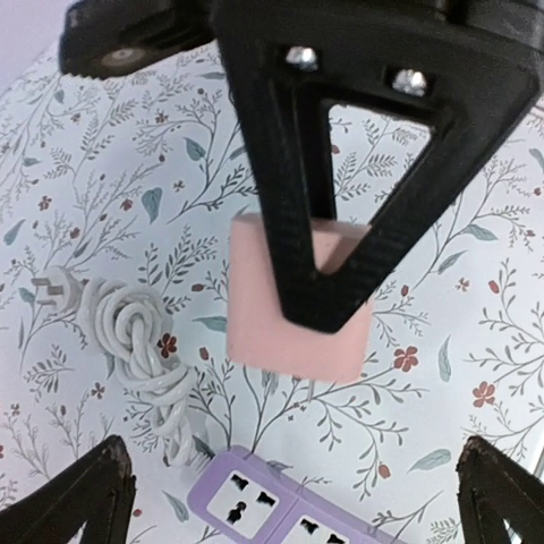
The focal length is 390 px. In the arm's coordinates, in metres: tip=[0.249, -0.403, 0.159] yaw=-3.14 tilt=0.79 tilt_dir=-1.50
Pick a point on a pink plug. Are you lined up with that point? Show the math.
Pink plug: pixel (263, 340)
Going straight down, the gripper lands at: (309, 429)
Offset right in the picture ≈ -0.009 m
Offset up in the picture ≈ 0.034 m
Picture right, in the arm's axes = (cos(yaw), sin(yaw)) = (cos(-3.14), sin(-3.14)) = (-1.000, -0.002)
Picture up, in the arm's axes = (-sin(yaw), cos(yaw)) = (0.002, -1.000)
Move = offset right × picture right + offset up × picture up = -0.009 × (-1.000, -0.002) + 0.034 × (0.002, -1.000) = (0.009, -0.034) m
Goal = tip + move = (0.249, -0.403) + (0.009, -0.034) = (0.258, -0.437) m
Length of the move = √(0.009² + (-0.034)²) = 0.035 m
Lined up (within 0.02 m)? 0.035 ≥ 0.02, so no
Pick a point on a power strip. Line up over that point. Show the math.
Power strip: pixel (255, 504)
Going straight down, the gripper lands at: (309, 429)
Offset right in the picture ≈ -0.031 m
Offset up in the picture ≈ -0.047 m
Picture right, in the arm's axes = (cos(yaw), sin(yaw)) = (cos(-3.14), sin(-3.14)) = (-1.000, -0.002)
Picture up, in the arm's axes = (-sin(yaw), cos(yaw)) = (0.002, -1.000)
Move = offset right × picture right + offset up × picture up = -0.031 × (-1.000, -0.002) + (-0.047) × (0.002, -1.000) = (0.031, 0.047) m
Goal = tip + move = (0.249, -0.403) + (0.031, 0.047) = (0.280, -0.356) m
Length of the move = √(0.031² + 0.047²) = 0.056 m
Already lined up (within 0.02 m)? 0.056 ≥ 0.02, so no
